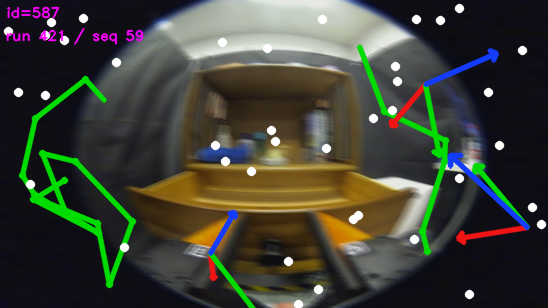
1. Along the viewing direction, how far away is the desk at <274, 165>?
46.2 centimetres
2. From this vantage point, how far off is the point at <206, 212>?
14.6 centimetres
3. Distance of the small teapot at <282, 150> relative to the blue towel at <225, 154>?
31.3 centimetres
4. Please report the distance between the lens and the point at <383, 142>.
117.9 centimetres
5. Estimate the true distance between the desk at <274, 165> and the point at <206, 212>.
33.0 centimetres
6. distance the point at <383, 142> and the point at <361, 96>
62.1 centimetres
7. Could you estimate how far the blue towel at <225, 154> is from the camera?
48.0 centimetres
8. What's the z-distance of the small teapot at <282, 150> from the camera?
70.8 centimetres
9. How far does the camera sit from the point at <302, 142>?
77.8 centimetres
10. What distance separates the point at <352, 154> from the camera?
44.2 centimetres
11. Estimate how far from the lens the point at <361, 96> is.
118.6 centimetres
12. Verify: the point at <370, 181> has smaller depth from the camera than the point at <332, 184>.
yep
